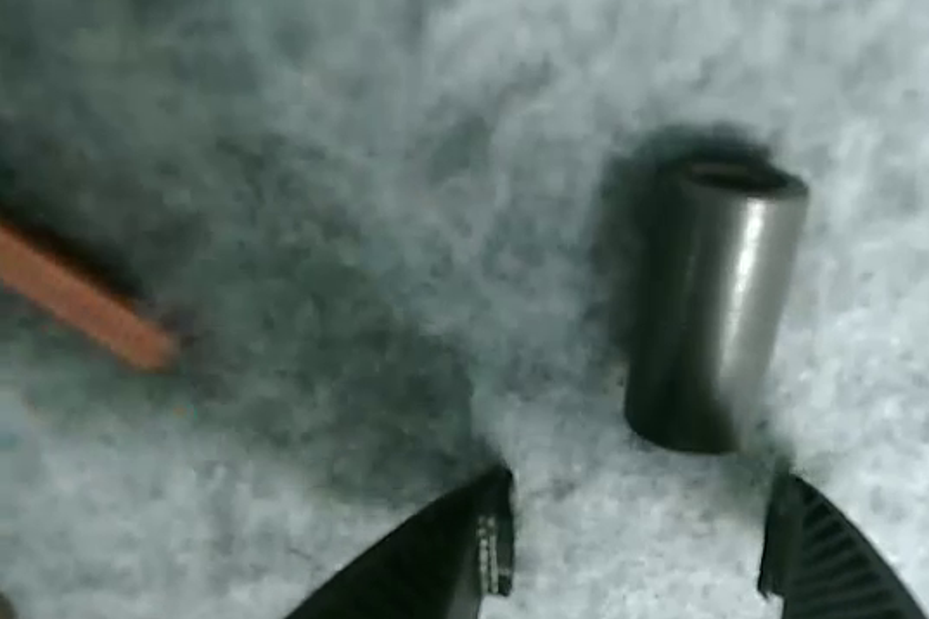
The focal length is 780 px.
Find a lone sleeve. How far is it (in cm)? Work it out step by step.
Pixel: (713, 305)
Endpoints: (673, 448), (739, 159)
Span in the image = √((739 − 673)² + (448 − 159)²) = 296 px
True span ≈ 4.0 cm
Depth = focal length × true span / span in the image = 780 × 4.0 / 296 = 10.5 cm
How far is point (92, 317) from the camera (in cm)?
11.0
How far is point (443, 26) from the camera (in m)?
0.097
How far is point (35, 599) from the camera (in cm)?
14.4
